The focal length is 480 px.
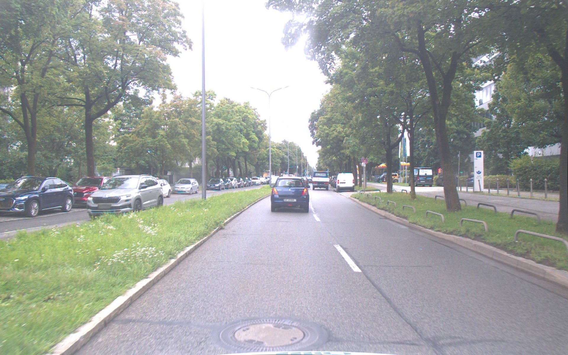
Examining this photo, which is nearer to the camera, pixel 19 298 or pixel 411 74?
pixel 19 298

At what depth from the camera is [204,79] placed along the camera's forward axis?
63.4ft

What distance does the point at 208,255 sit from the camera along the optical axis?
9.07 meters

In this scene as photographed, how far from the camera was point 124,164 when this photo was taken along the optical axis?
70.1 meters

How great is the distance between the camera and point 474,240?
10666 mm

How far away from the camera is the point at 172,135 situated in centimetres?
4928

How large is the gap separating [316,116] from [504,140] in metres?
24.3

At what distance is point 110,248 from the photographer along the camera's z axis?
743 cm

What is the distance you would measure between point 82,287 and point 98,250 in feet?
3.91

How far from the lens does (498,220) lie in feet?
45.9

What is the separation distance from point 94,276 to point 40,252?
160cm

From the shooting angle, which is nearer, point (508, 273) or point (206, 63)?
point (508, 273)

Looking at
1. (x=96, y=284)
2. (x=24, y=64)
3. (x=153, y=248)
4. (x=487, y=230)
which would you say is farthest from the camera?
(x=24, y=64)

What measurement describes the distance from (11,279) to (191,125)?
50.2 meters

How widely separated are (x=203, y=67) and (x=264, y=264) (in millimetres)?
12880

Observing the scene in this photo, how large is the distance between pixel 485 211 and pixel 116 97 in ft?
87.7

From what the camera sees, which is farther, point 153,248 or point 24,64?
point 24,64

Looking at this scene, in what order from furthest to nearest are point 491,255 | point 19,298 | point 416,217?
point 416,217, point 491,255, point 19,298

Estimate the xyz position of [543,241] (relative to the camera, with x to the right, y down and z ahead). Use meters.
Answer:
(4.86, 1.21, 9.10)

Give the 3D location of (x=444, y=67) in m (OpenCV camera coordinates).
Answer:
(6.70, -4.40, 20.49)

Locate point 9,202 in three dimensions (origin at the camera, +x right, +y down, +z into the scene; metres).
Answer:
(-11.58, 1.10, 19.81)

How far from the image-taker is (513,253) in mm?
8981

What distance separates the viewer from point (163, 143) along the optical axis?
4372 cm
